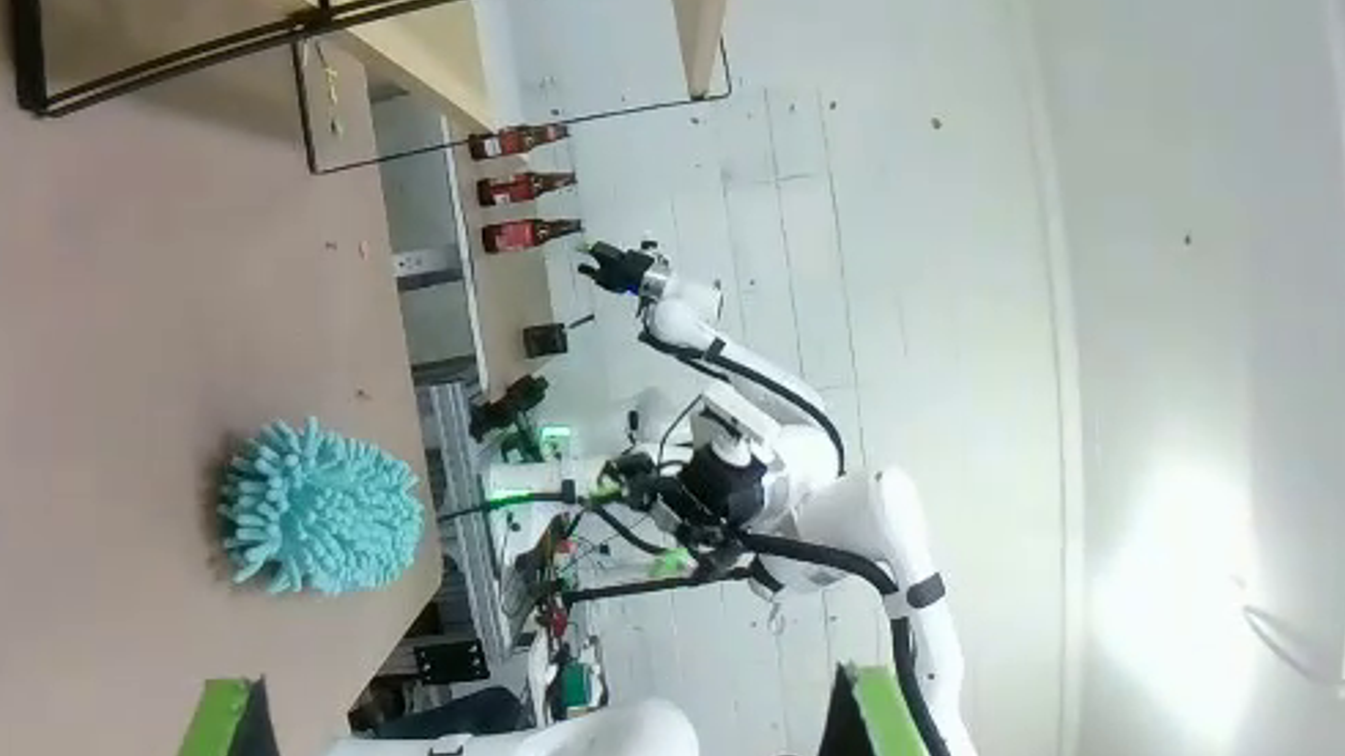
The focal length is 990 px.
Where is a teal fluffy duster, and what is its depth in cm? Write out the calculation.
Pixel: (319, 510)
Edges: (321, 428), (321, 590)
Apparent span = 590 - 428 = 162 px
Actual span ≈ 10.4 cm
Depth = focal length × actual span / apparent span = 990 × 10.4 / 162 = 63.6 cm
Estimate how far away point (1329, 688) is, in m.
1.778
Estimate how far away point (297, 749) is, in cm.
62.6
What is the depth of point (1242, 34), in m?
1.791
